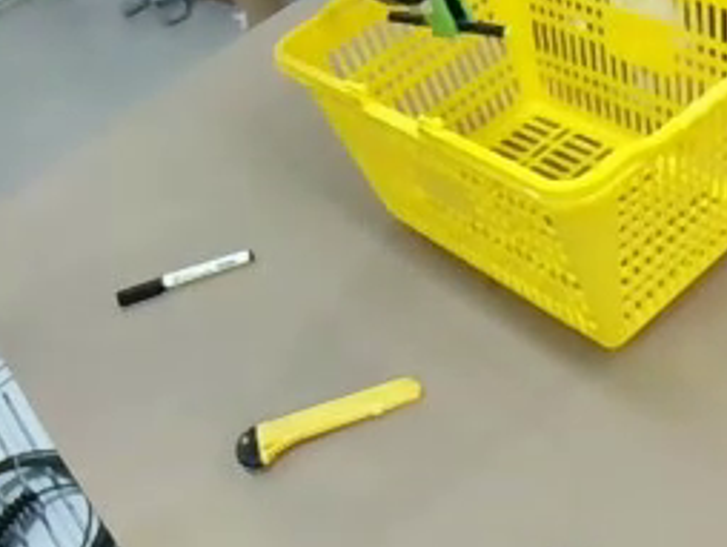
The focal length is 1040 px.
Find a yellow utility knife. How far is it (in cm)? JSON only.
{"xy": [270, 439], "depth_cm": 76.4}
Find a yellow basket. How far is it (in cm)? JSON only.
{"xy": [639, 61], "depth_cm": 81.2}
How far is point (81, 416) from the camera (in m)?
0.861
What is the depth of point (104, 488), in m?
0.798
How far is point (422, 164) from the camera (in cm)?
73.0
